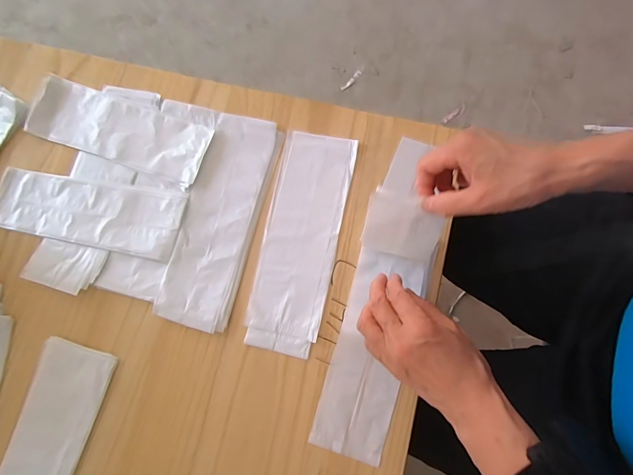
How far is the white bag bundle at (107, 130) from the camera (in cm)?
48.6
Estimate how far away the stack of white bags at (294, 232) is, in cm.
44.6
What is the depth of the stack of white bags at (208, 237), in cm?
45.2
